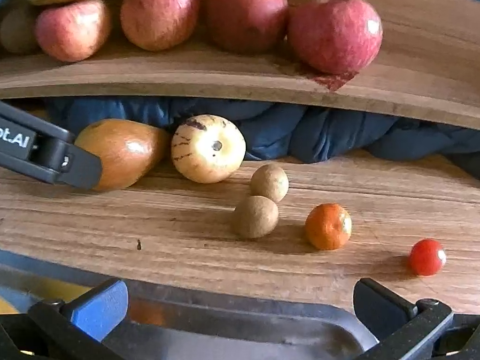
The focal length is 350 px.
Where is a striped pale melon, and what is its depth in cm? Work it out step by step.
Pixel: (208, 149)
Endpoints: (171, 147), (245, 151)
Span in the image = √((245 − 171)² + (151 − 147)²) = 74 px
Physical span ≈ 5.1 cm
Distance = focal length × physical span / span in the image = 350 × 5.1 / 74 = 24.1 cm
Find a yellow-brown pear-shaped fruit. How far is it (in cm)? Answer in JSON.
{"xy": [121, 153], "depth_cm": 22.0}
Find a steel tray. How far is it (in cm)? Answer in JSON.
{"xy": [260, 324], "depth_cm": 17.5}
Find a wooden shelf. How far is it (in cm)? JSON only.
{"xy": [401, 94], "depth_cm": 22.8}
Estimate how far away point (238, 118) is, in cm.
25.5
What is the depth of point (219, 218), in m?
0.234
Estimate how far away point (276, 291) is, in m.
0.199
